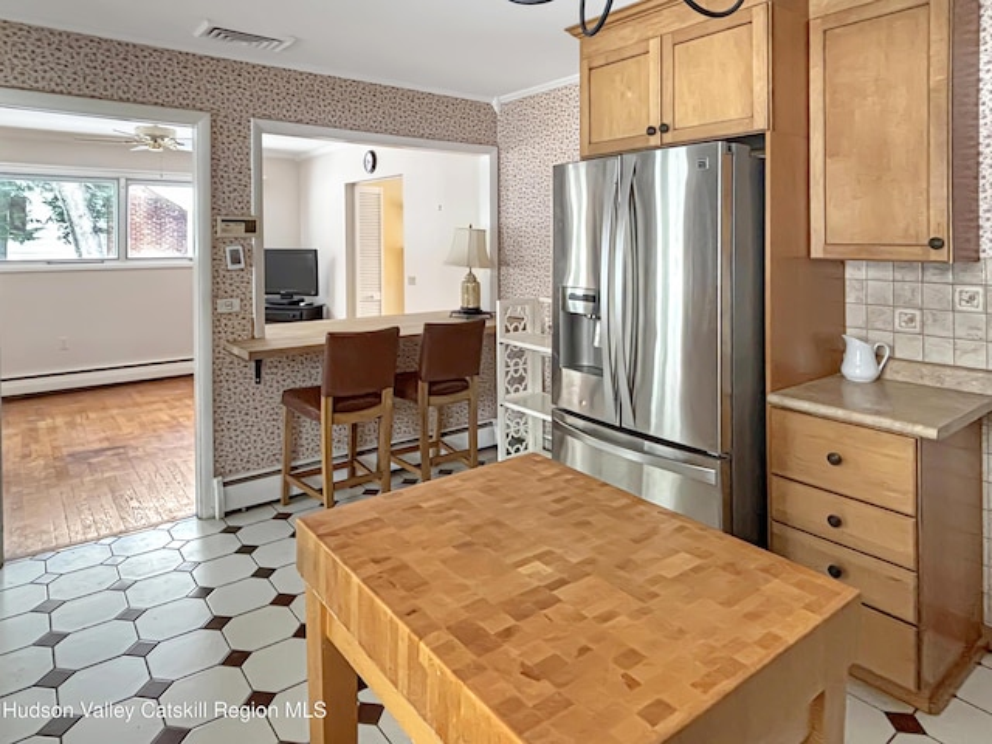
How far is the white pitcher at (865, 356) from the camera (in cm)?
258.2
